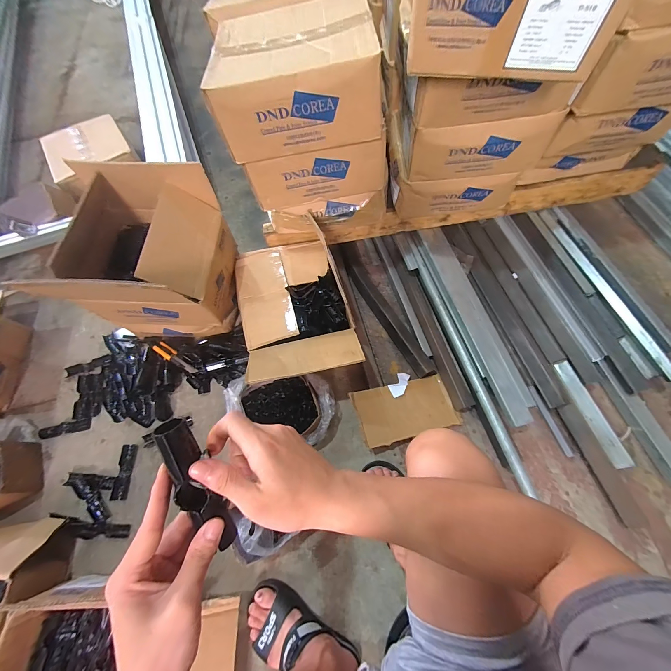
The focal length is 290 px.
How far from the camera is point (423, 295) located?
0.884 meters

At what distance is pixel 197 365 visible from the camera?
82.0 centimetres

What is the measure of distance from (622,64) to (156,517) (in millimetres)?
977

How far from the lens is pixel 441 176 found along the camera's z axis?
2.321 feet

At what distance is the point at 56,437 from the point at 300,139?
0.953 m

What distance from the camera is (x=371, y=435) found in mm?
698

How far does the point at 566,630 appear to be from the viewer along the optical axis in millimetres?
213

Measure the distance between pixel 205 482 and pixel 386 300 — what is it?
0.767 metres

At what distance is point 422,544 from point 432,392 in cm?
55.9

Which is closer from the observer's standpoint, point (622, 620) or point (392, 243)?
point (622, 620)

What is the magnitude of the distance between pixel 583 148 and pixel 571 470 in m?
0.799

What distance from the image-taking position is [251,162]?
618 millimetres

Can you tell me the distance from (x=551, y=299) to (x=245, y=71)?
2.996ft

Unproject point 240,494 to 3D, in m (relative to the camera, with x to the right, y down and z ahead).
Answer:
(-0.079, 0.132, 0.242)

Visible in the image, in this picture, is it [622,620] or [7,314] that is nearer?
[622,620]

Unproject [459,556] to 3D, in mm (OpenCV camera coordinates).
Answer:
(111, 197, 260)

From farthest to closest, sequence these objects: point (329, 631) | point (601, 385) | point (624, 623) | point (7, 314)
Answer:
point (7, 314), point (601, 385), point (329, 631), point (624, 623)

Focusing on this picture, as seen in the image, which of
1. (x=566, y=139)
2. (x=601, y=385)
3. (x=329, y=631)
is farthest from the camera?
(x=601, y=385)

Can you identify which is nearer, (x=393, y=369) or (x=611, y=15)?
(x=611, y=15)

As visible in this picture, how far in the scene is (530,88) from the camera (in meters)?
0.545

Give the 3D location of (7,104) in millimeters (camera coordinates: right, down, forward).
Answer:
(-1576, -1113, 1398)

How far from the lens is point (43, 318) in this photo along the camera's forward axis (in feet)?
2.981

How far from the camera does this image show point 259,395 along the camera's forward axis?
75.2 centimetres
